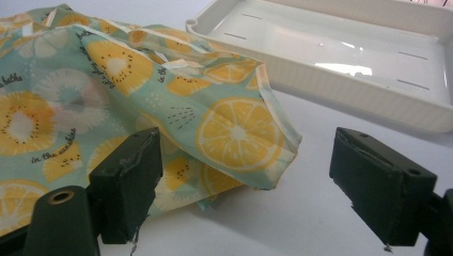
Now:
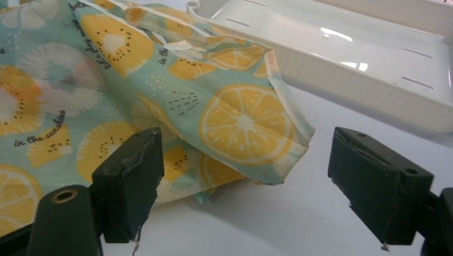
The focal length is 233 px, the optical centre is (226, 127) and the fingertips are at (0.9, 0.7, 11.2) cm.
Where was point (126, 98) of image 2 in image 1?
[130, 115]
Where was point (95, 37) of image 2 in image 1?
[100, 62]
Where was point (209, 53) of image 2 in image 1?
[206, 68]
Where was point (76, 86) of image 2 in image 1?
[85, 106]
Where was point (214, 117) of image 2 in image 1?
[209, 129]
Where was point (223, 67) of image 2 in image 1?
[218, 82]
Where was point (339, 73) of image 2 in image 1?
[333, 79]
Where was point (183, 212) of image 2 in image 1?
[186, 220]
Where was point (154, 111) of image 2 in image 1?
[155, 126]
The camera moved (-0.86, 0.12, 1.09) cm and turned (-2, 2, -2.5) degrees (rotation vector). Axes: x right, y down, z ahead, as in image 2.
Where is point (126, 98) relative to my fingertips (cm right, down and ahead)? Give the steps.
Match in image 1: (130, 115)
Lens distortion: small
Without the rotation = (130, 115) rotated by (2, -2, 2.5) degrees = (121, 102)
Parallax in x = 121 - 126 = -5 px, too small to triangulate
Depth by eye ≈ 15.6 cm
Right of the camera = (x - centre x) × depth / focal length = (126 - 226) × 15.6 / 233 = -6.7 cm
Down from the camera = (y - centre y) × depth / focal length = (98 - 127) × 15.6 / 233 = -1.9 cm
From the fingertips = (right, down, depth) - fingertips = (-6.7, -1.9, 15.6) - (0.9, 0.7, 11.2) = (-7.6, -2.6, 4.4) cm
Between the fingers? no
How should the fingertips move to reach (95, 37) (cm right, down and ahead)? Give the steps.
Match in image 1: (100, 62)
Lens distortion: small
Without the rotation = (100, 62) rotated by (2, -2, 2.5) degrees = (91, 46)
Parallax in y = 46 - 37 = 9 px, too small to triangulate
Depth by eye ≈ 14.5 cm
Right of the camera = (x - centre x) × depth / focal length = (95 - 226) × 14.5 / 233 = -8.2 cm
Down from the camera = (y - centre y) × depth / focal length = (37 - 127) × 14.5 / 233 = -5.6 cm
From the fingertips = (right, down, depth) - fingertips = (-8.2, -5.6, 14.5) - (0.9, 0.7, 11.2) = (-9.1, -6.3, 3.3) cm
Between the fingers? no
